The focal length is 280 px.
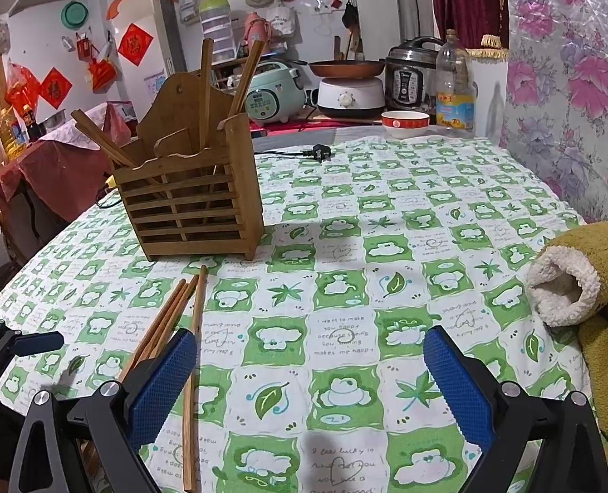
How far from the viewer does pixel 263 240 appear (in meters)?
0.306

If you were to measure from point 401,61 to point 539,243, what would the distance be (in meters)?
0.745

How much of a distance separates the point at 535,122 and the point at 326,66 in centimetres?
59.3

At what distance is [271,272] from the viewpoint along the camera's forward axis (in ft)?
0.843

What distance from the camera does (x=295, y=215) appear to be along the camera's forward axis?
13.36 inches

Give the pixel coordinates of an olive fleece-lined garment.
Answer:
(605,306)

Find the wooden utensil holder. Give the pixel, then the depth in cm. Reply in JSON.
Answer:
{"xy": [192, 197], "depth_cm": 24.8}

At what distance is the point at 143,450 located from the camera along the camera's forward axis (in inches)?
4.75

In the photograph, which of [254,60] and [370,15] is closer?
[254,60]

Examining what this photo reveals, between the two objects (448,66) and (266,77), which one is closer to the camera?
(448,66)

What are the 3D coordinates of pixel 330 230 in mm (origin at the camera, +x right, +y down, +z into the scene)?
(29, -17, 301)

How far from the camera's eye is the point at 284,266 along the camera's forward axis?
10.29 inches

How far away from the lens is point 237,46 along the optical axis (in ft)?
5.700

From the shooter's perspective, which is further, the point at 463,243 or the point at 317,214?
the point at 317,214

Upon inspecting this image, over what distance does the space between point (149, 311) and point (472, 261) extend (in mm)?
307

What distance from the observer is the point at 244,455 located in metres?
0.123

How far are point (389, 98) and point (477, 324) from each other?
837 mm

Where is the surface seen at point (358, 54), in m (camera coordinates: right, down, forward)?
(0.423, -1.545, 1.821)

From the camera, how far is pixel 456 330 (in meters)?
0.172

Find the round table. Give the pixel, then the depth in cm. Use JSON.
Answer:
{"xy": [401, 197], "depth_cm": 34.2}
